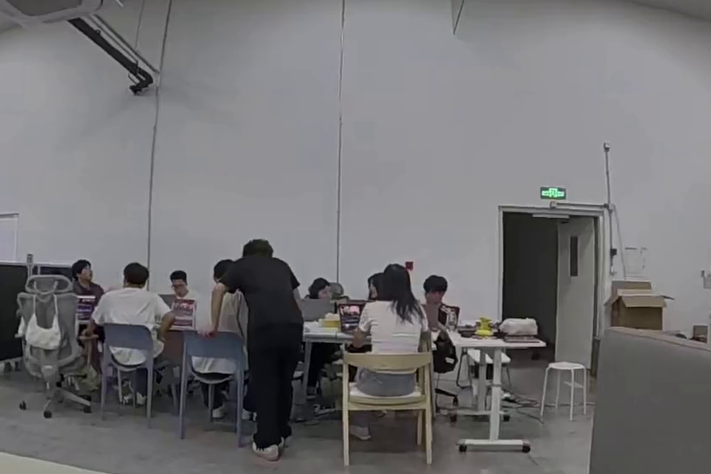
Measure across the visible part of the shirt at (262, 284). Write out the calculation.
True span ≈ 48.1 cm
Endpoints: (258, 254), (268, 327)
Apparent span = √((268 − 258)² + (327 − 254)²) = 74 px
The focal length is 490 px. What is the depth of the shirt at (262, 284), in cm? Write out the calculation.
Distance from the camera = focal length × true span ÷ apparent span = 490 × 48.1 ÷ 74 = 318.5 cm
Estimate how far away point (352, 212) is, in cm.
604.5
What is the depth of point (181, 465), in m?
2.725
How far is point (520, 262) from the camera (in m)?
6.695
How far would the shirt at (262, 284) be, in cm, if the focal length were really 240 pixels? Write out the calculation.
Distance from the camera = focal length × true span ÷ apparent span = 240 × 48.1 ÷ 74 = 156.0 cm
